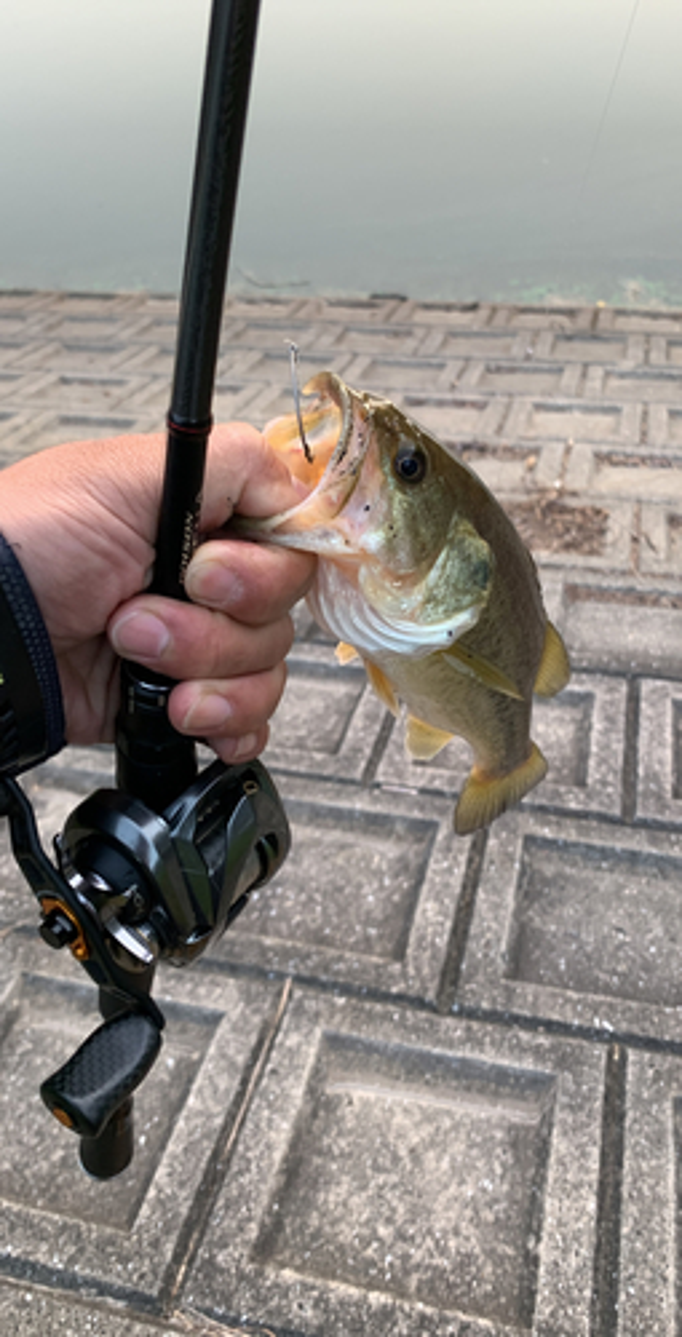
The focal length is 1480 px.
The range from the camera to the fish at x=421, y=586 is 62.9 centimetres.
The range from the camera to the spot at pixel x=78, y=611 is 69.5 centimetres.
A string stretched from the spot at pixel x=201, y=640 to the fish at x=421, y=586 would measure 10.0 centimetres.
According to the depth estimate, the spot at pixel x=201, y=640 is 64.9 centimetres from the camera.
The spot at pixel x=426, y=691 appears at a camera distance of 68.7 centimetres.
